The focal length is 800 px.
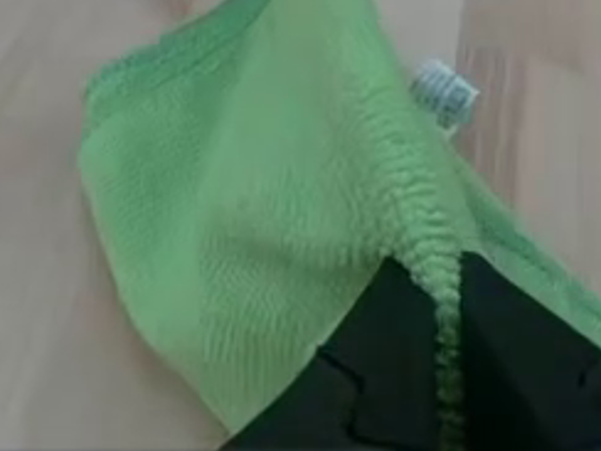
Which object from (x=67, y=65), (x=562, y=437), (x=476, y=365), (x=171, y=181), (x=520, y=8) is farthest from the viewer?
(x=520, y=8)

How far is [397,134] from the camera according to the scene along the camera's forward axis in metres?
0.108

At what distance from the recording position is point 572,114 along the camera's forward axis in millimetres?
274

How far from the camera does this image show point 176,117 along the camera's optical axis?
21.8cm

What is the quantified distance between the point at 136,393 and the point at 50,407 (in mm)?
20

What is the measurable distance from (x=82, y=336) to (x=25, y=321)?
1.5 centimetres

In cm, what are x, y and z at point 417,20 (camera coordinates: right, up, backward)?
(4.3, 7.5, -28.5)

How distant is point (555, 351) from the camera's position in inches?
2.94

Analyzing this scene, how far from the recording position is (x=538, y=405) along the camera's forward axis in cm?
6.6

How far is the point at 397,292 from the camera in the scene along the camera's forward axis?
0.301 feet

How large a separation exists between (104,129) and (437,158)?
14.4 centimetres

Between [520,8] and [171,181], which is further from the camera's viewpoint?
[520,8]

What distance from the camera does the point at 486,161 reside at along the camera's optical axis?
25.8cm

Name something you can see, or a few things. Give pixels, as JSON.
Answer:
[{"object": "towel", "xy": [272, 173]}]

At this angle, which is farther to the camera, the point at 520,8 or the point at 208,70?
the point at 520,8

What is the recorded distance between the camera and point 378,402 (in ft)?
0.218

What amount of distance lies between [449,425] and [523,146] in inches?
7.41

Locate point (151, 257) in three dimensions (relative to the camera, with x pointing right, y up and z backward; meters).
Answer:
(-0.038, -0.008, -0.211)
